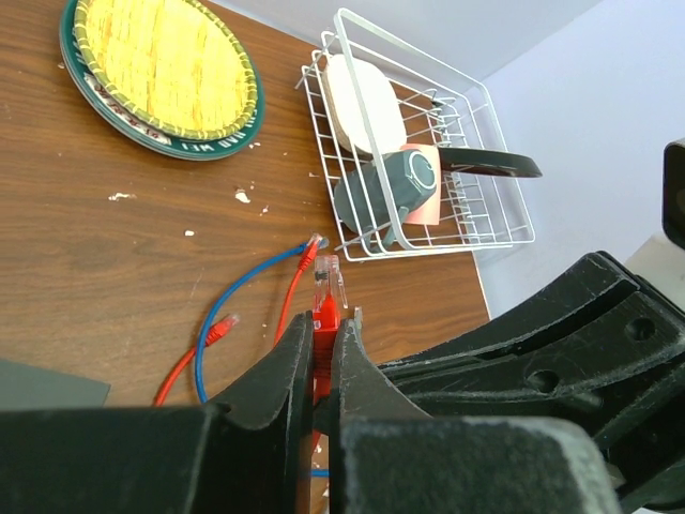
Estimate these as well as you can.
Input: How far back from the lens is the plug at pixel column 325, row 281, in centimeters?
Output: 14.2 cm
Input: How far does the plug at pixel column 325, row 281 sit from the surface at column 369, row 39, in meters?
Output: 0.597 m
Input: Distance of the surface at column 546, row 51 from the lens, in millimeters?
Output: 737 mm
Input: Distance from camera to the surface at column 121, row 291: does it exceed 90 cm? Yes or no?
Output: no
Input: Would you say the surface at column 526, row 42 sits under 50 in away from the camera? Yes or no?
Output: yes
